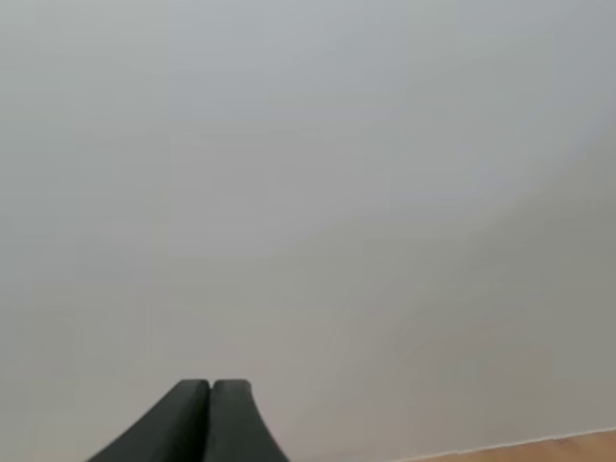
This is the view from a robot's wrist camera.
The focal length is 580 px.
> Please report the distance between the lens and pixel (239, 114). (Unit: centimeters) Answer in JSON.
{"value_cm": 40.5}
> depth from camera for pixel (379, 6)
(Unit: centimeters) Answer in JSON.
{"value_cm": 39.0}
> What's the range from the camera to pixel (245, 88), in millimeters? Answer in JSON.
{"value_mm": 400}
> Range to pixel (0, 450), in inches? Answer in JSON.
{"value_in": 18.8}
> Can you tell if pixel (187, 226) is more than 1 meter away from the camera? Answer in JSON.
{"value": false}
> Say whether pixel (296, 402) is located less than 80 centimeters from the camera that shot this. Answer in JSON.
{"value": true}
